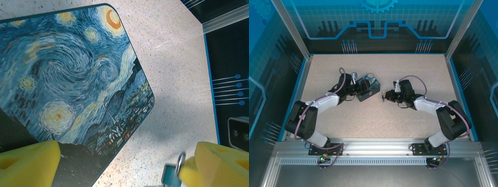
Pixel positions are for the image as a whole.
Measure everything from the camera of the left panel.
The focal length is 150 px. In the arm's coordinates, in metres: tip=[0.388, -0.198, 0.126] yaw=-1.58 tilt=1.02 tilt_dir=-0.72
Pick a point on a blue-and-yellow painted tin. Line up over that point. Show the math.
Blue-and-yellow painted tin: at (70, 70)
Going straight down, the gripper lands at: (89, 144)
Offset right in the image ≈ -0.023 m
Offset up in the image ≈ 0.056 m
Image right, in the arm's axes = (cos(yaw), sin(yaw)) = (cos(-1.58), sin(-1.58)) = (-0.009, -1.000)
Image up, in the arm's axes = (-sin(yaw), cos(yaw)) = (1.000, -0.009)
Move = offset right × image right + offset up × image up = -0.023 × (-0.009, -1.000) + 0.056 × (1.000, -0.009) = (0.056, 0.022) m
Target = tip + move = (0.388, -0.198) + (0.056, 0.022) = (0.444, -0.176) m
Distance to move = √(0.056² + 0.022²) = 0.060 m
Already lined up (within 0.02 m)? 0.060 ≥ 0.02, so no
